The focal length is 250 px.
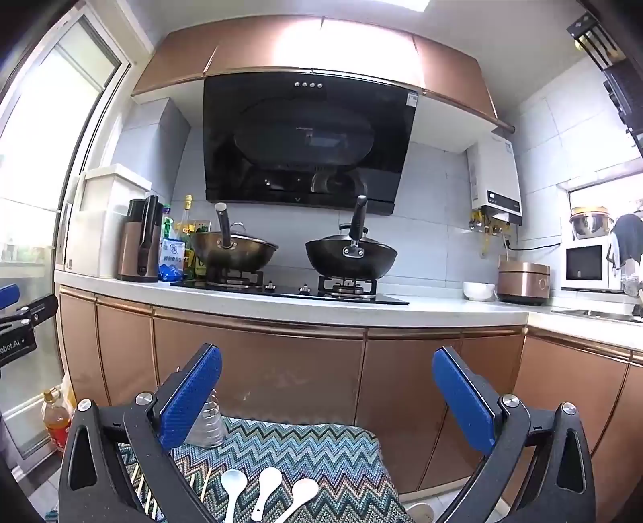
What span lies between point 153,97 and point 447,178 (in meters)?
1.609

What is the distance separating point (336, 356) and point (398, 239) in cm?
78.2

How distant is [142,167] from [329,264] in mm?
899

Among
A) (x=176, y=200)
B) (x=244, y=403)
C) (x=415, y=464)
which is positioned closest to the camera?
(x=244, y=403)

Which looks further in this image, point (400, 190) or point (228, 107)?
point (400, 190)

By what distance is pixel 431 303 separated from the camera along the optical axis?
2.587 feet

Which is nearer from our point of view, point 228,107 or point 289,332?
point 289,332

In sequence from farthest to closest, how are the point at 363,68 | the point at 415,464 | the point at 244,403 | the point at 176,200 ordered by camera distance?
the point at 176,200, the point at 363,68, the point at 415,464, the point at 244,403

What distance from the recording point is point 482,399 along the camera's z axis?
7.4 centimetres

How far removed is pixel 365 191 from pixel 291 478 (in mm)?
1072

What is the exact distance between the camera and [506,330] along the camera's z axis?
633mm

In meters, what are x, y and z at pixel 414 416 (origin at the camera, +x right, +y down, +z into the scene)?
(0.257, 0.419, 0.607)

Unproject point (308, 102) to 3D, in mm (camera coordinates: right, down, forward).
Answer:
(-71, -658, 786)

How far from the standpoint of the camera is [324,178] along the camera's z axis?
40.22 inches

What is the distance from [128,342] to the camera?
1.739ft

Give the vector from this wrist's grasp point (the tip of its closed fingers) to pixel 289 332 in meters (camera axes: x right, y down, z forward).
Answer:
(-0.090, 0.103, 0.441)

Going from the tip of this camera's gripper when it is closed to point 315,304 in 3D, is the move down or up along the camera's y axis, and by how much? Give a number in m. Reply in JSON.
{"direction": "down", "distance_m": 0.035}

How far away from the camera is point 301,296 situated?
0.677m

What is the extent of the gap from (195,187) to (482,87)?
1.581 metres

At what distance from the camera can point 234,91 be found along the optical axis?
737mm

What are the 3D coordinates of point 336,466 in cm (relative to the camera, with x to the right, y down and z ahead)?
(1.8, 40.5, 40.5)

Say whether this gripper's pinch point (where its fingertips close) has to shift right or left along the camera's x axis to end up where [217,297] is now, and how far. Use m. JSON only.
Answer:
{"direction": "left", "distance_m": 0.262}

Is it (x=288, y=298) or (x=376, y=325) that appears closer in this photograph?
(x=376, y=325)

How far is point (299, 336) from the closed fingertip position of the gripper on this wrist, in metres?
0.462

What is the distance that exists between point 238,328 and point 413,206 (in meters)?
1.028

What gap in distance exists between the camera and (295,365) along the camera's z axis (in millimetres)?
574

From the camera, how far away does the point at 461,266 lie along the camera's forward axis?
1.216m
